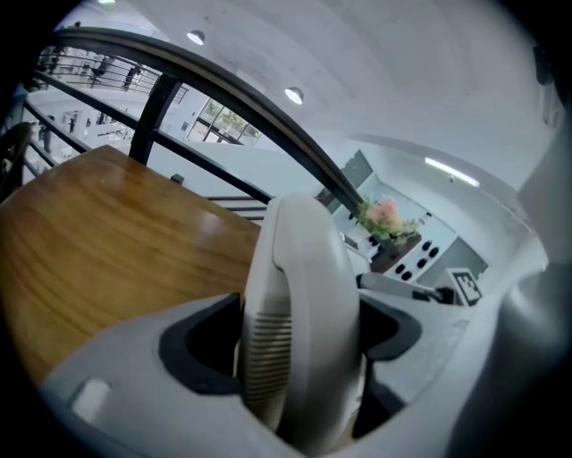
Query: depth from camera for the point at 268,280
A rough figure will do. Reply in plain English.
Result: Depth: 9 cm.
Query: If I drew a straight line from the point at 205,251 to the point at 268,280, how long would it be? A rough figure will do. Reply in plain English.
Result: That's roughly 24 cm.
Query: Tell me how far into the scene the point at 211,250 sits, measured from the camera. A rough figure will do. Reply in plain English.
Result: That's 28 cm.
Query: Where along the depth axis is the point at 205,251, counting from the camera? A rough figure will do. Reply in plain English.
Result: It's about 27 cm away.
